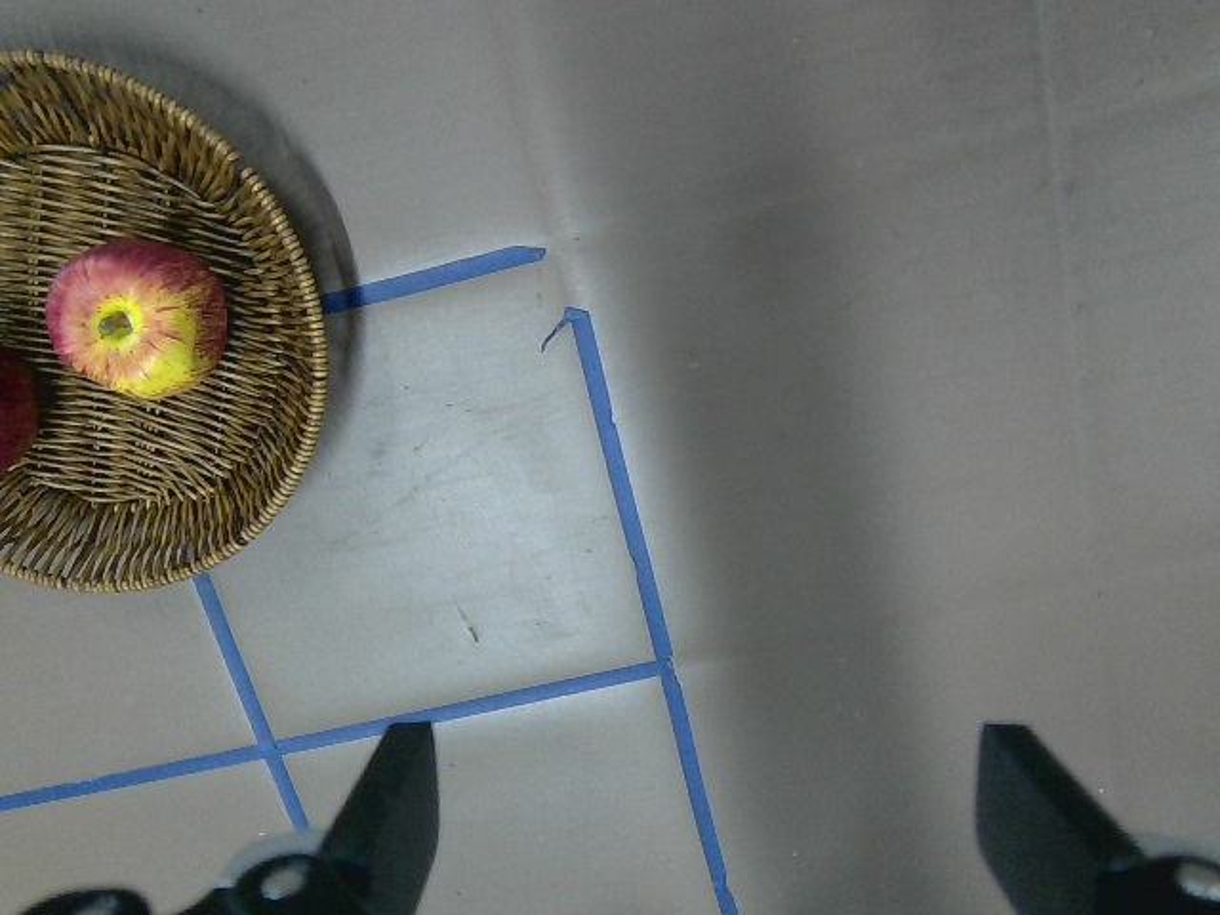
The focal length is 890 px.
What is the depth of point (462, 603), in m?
0.480
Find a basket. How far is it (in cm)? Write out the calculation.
Pixel: (134, 494)
Endpoints: (162, 96), (162, 584)
Size in pixels = 584 - 96 = 488 px
Actual size ~ 22.6 cm
Distance = focal length * actual size / size in pixels = 890 * 22.6 / 488 = 41.2 cm
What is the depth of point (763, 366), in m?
0.447
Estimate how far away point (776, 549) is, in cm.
47.4
